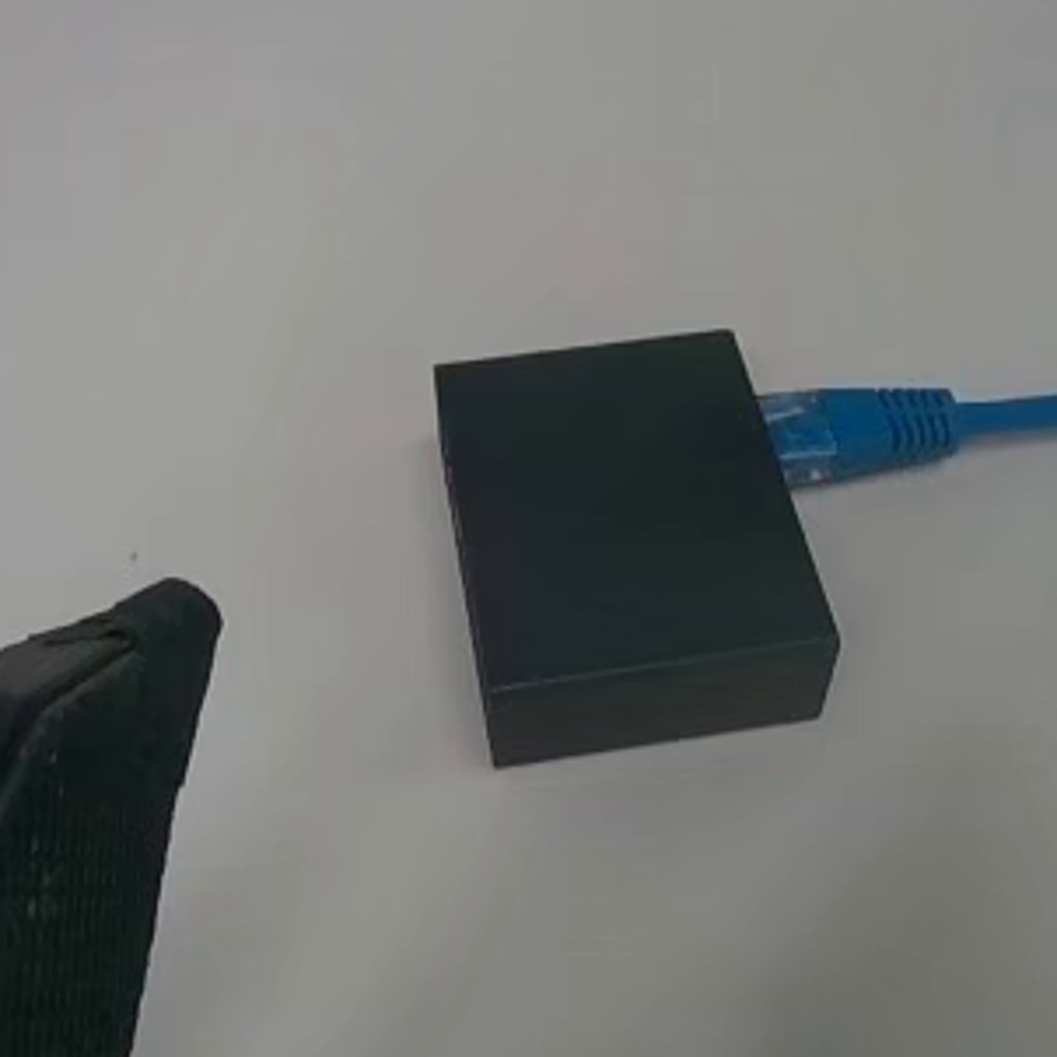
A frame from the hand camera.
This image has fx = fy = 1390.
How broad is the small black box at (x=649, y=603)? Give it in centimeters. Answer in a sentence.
The small black box at (x=649, y=603) is roughly 4.3 cm across.

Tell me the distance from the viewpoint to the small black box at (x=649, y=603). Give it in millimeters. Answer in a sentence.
From the lens, the small black box at (x=649, y=603) is about 170 mm away.

